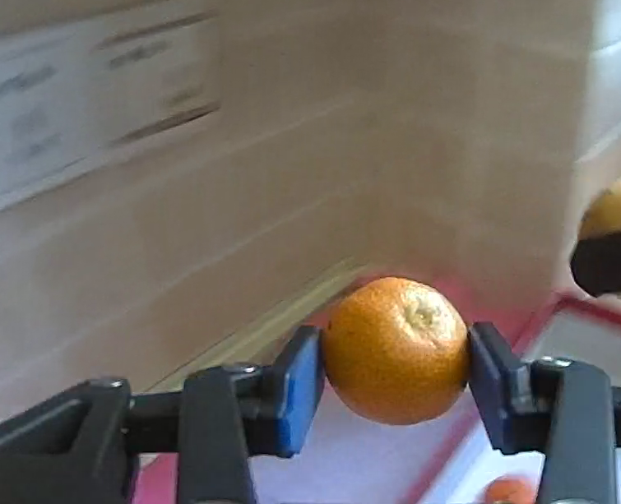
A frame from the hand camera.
the mandarin at (398, 349) depth (from camera) ... 130 millimetres
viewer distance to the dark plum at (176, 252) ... not in the image
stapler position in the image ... can't see any stapler
